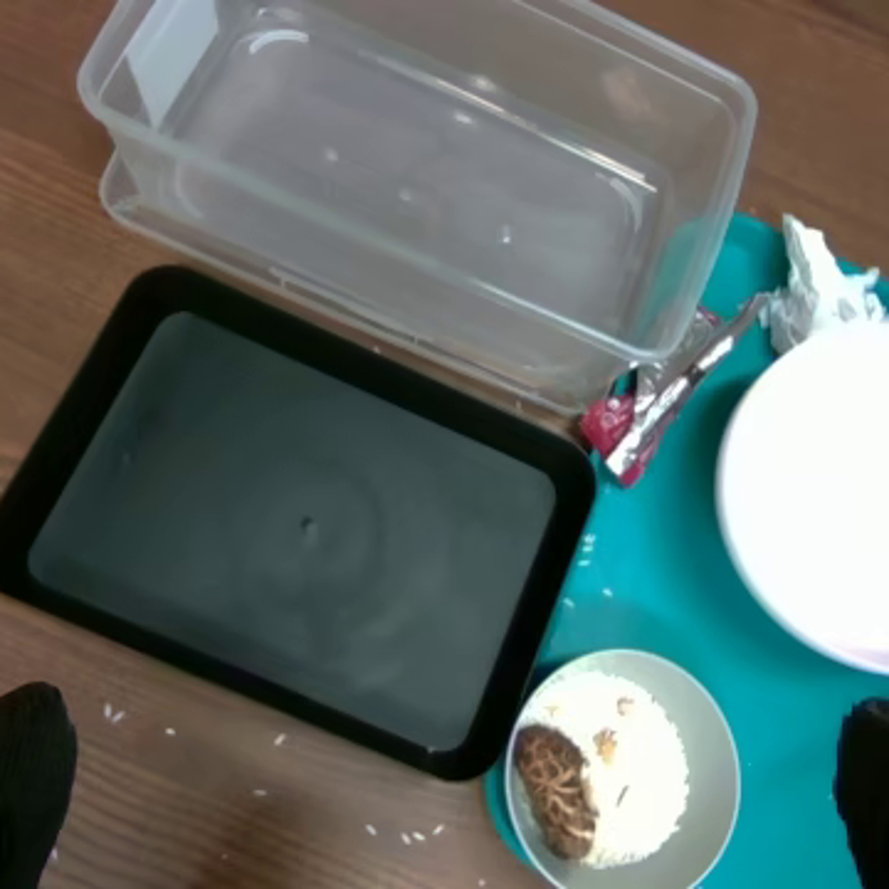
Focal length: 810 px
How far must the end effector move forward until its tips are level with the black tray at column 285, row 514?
The black tray at column 285, row 514 is 30.0 centimeters ahead.

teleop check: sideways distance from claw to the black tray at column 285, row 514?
9.3 centimeters left, more or less.

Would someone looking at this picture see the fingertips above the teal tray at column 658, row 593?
No.

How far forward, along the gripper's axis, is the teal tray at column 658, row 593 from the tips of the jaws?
Estimated 30.7 centimeters.

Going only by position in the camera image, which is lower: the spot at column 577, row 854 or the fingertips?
In the camera image, the spot at column 577, row 854 appears lower than the fingertips.

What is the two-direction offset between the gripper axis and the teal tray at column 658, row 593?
To center the teal tray at column 658, row 593 on the tool axis, the gripper moves 11.5 centimeters right and 20.6 centimeters down.

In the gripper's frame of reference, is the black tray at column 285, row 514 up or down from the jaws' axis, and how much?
In the gripper's frame, the vertical correction needed to align with the black tray at column 285, row 514 is 15.0 centimeters down.

